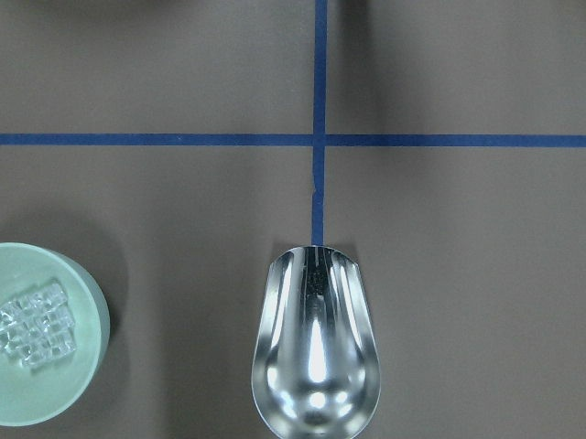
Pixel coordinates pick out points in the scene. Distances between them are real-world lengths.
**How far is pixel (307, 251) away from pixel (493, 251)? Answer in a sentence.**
Measured in 3D, the distance from pixel (307, 251) to pixel (493, 251) is 154 millimeters.

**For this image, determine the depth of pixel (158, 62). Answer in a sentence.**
Pixel (158, 62) has a depth from the camera of 362 millimeters.

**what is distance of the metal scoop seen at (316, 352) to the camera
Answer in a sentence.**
Relative to the camera, the metal scoop seen at (316, 352) sits at a depth of 333 millimeters.

